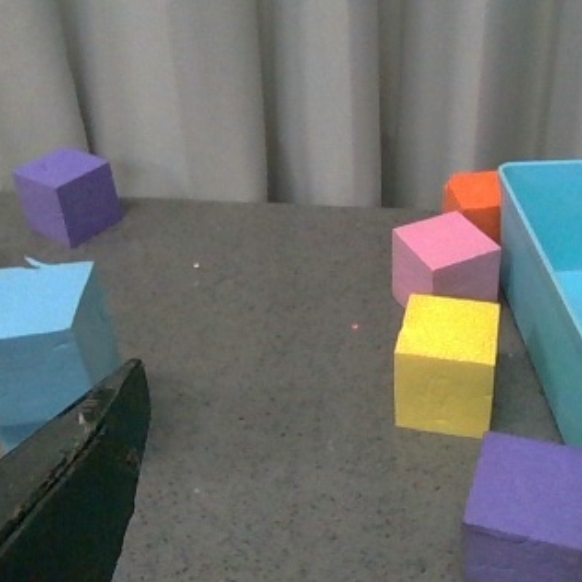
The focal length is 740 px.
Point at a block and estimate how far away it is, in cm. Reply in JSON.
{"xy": [527, 529], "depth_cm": 32.7}
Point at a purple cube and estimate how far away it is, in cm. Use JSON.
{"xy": [69, 196], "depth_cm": 62.3}
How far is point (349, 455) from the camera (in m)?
0.44
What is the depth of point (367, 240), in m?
0.65
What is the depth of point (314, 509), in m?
0.41
